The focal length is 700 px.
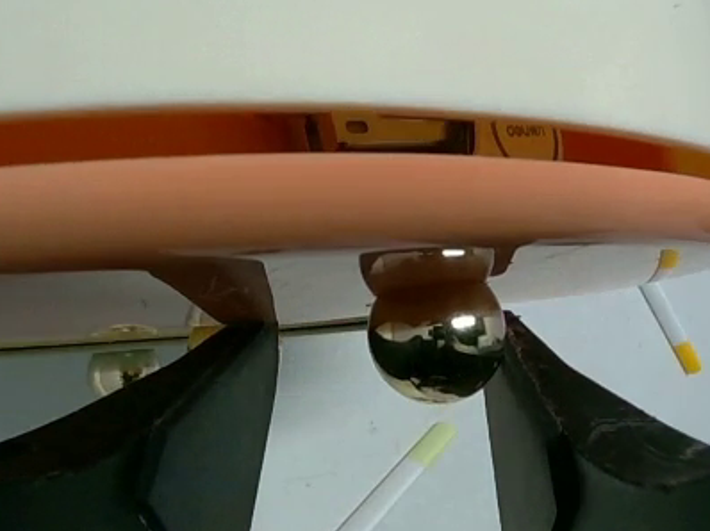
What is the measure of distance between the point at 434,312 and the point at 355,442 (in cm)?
25.8

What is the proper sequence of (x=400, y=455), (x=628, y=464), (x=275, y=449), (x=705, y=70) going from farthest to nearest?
1. (x=400, y=455)
2. (x=275, y=449)
3. (x=705, y=70)
4. (x=628, y=464)

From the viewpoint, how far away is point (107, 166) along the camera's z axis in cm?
7.0

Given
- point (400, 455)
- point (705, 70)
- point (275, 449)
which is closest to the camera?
point (705, 70)

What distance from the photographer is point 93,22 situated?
0.236 feet

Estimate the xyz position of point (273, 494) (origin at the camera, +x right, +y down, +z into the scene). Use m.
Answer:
(-0.036, 0.104, 0.325)

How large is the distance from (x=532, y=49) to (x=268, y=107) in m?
0.031

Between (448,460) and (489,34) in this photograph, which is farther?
(448,460)

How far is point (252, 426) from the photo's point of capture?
0.129m

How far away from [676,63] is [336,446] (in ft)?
0.946

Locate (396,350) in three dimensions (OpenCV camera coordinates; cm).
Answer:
(0.7, 1.4, 11.5)

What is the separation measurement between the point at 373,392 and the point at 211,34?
1.013 ft

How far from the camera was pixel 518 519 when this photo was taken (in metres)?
0.102

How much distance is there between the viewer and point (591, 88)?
0.080m

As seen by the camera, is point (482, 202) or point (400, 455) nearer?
point (482, 202)

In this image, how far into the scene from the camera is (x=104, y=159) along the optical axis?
74 millimetres

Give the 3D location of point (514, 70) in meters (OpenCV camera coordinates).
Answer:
(0.018, -0.022, 0.076)

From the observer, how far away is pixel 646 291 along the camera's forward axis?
527mm

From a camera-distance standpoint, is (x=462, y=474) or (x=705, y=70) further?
(x=462, y=474)

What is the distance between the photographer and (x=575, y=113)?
0.255 ft

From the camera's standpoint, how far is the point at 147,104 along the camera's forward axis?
0.070m

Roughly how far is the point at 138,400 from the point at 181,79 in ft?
0.150
